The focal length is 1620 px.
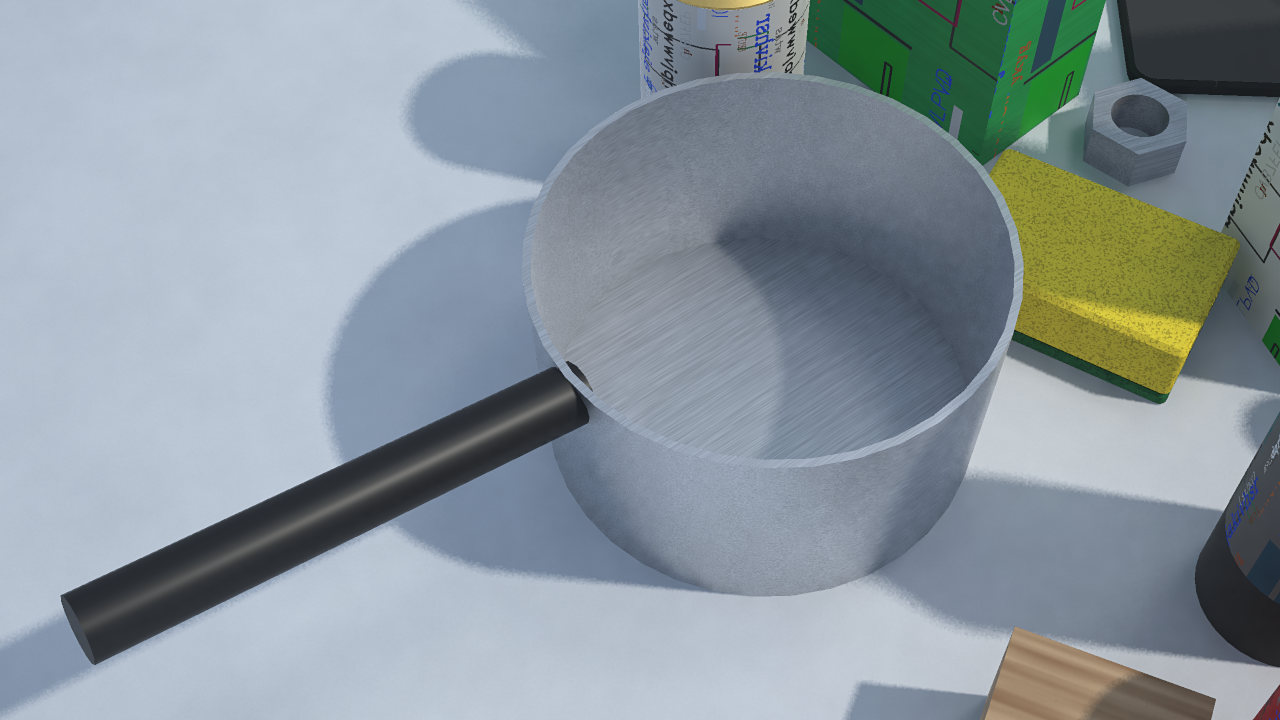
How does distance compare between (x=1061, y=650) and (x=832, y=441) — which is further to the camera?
(x=832, y=441)

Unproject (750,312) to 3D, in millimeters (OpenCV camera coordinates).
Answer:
(44, -19, 651)

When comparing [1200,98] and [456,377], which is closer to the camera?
[456,377]

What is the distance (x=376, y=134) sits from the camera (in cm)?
71.5

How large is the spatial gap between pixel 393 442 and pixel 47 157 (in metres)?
0.30

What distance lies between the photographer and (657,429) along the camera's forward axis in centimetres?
62.0

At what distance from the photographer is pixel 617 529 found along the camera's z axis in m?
0.58

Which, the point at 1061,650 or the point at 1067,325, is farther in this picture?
the point at 1067,325

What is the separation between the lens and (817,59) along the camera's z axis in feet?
2.41

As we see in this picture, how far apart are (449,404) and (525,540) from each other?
0.224ft

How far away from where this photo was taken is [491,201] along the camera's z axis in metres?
0.69

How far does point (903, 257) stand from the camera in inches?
25.30

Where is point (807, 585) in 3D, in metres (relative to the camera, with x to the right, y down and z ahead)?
(0.060, 0.080, 0.579)

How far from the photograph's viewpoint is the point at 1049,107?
704mm

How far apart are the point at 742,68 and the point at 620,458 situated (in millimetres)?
168

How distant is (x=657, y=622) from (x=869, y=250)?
0.18m

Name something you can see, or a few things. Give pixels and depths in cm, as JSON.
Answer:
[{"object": "nut", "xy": [1139, 114], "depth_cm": 70.0}, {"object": "sponge", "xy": [1109, 276], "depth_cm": 61.9}]

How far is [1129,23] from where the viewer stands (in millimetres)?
732
